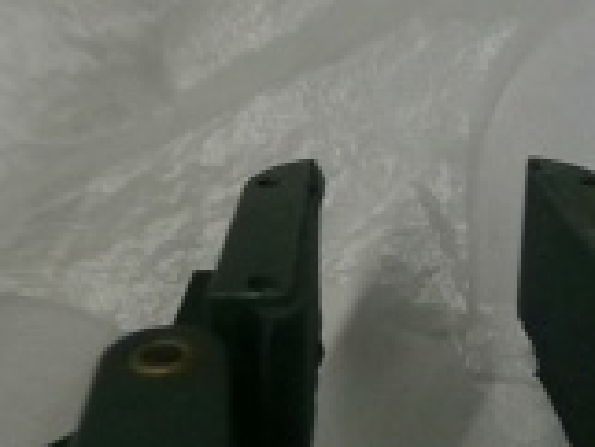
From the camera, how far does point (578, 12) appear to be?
14.1 centimetres

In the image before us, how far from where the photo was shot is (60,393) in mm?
131

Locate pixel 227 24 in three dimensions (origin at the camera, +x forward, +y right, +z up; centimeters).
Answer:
(15.0, -1.3, 3.8)

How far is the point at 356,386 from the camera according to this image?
4.89 inches

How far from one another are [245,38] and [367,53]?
0.076 ft

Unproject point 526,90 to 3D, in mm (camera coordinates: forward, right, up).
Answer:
(137, 40, 23)

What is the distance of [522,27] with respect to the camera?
0.465ft

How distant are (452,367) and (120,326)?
0.05 m

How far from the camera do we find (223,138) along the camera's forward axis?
5.60 inches

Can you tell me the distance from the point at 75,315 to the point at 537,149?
81 mm

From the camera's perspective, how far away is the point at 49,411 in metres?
0.13

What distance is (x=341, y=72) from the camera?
14.4 centimetres

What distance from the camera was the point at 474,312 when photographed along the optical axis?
12.5 cm

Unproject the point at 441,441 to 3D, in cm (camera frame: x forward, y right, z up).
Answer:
(11.9, 2.2, -3.2)

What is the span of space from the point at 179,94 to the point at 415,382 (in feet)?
0.22

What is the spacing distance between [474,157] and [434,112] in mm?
11

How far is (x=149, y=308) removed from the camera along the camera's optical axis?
134 mm

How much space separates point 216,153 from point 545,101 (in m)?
0.06
